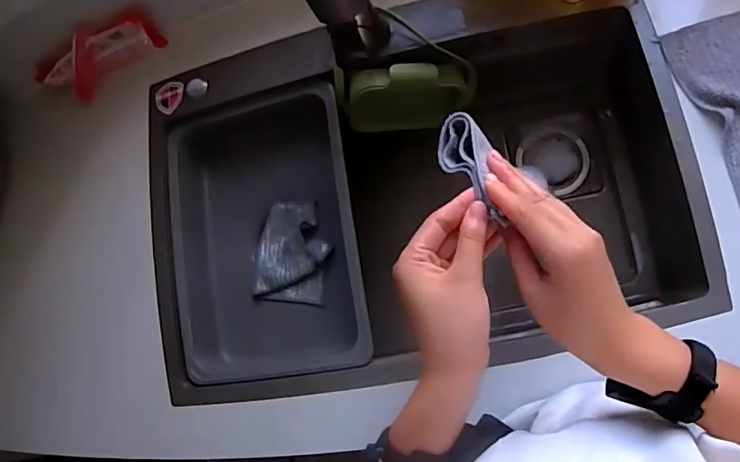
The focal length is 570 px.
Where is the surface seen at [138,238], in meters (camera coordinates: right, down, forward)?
(-0.379, 0.015, 0.868)

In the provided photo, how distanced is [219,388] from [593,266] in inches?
19.93

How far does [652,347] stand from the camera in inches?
12.97

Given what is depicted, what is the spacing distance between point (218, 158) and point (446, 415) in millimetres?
653

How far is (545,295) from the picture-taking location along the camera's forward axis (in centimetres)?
33.7

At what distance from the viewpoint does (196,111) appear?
2.426 ft

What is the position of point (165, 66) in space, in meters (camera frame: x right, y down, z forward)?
(-0.311, -0.239, 0.782)

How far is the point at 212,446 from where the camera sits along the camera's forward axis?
963mm

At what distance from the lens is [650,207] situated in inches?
27.20

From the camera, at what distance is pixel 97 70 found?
760 mm

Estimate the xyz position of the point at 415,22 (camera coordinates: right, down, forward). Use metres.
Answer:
(0.055, -0.267, 0.689)

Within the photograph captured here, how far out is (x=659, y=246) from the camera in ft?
2.253

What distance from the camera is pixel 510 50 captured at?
68.4 centimetres

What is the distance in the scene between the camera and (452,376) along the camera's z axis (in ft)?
1.092
